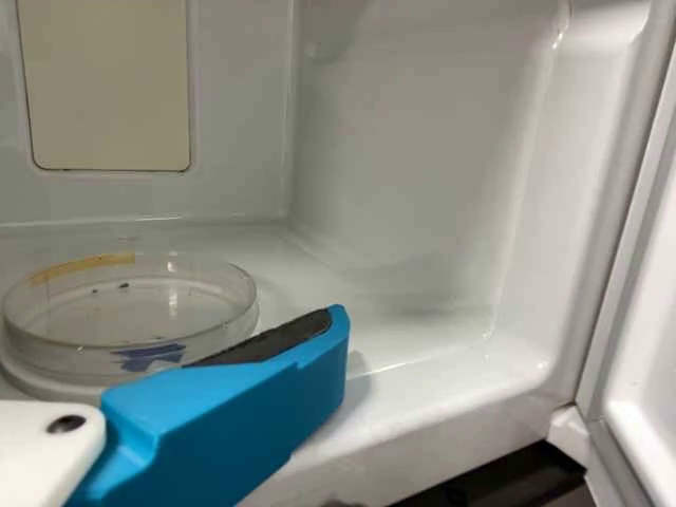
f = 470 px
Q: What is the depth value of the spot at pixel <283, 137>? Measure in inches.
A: 14.2 in
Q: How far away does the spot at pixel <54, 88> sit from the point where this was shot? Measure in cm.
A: 29.2 cm
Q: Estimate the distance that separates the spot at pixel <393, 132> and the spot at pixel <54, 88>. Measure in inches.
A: 8.2 in
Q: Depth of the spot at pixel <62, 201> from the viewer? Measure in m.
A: 0.316 m
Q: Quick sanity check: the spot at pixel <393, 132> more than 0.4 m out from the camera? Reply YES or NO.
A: NO
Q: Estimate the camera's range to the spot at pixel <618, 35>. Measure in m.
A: 0.160 m
